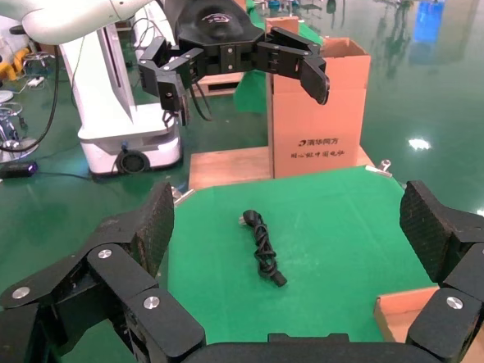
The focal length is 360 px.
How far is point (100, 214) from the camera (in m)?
1.991
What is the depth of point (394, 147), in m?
2.239
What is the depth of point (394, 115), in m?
2.605
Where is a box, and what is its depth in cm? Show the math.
Location: (313, 129)
Endpoints: (269, 109), (363, 105)
Size in pixels = √((363 − 269)² + (109 − 105)²) = 94 px
Physical size ≈ 40.6 cm
Depth = focal length × physical size / size in pixels = 360 × 40.6 / 94 = 155.5 cm
